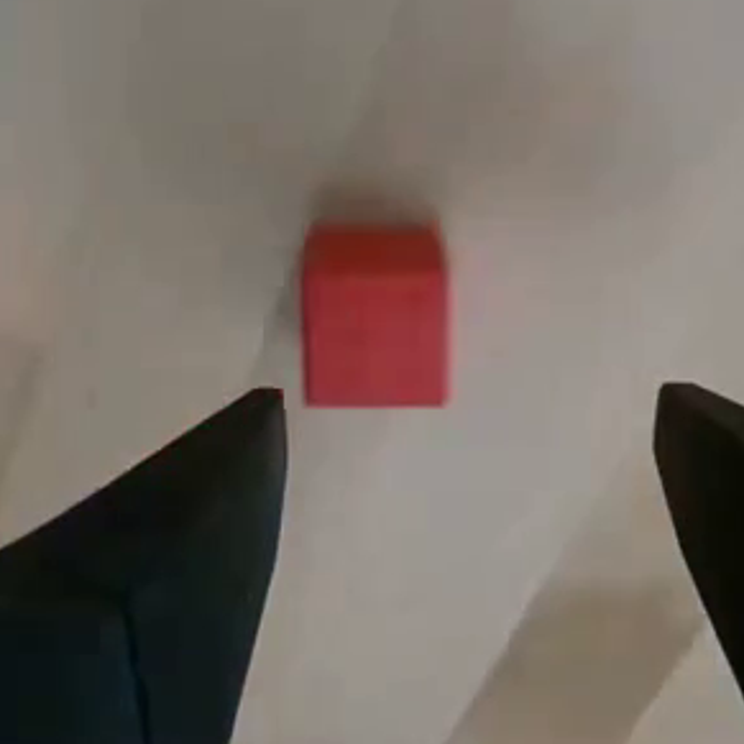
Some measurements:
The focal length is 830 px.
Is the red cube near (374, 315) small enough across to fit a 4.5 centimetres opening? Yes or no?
Yes
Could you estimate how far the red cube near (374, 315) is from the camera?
16.4 centimetres
